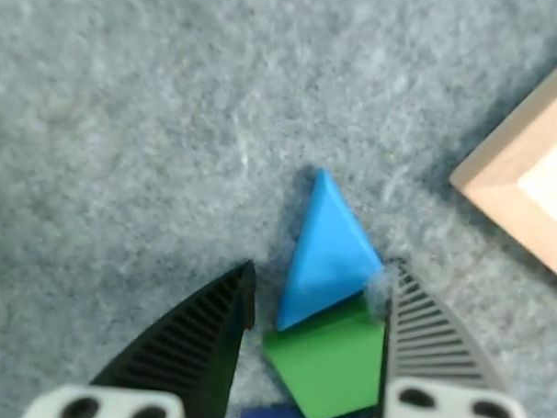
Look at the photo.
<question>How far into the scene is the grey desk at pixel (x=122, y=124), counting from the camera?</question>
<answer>101 mm</answer>
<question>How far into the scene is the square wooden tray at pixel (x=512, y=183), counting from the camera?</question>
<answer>98 mm</answer>
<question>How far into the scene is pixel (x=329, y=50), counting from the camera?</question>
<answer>93 mm</answer>
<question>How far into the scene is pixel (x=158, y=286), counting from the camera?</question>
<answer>122 mm</answer>
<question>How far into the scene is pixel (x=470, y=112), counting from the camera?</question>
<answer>99 mm</answer>
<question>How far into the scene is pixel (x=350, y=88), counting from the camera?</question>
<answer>97 mm</answer>
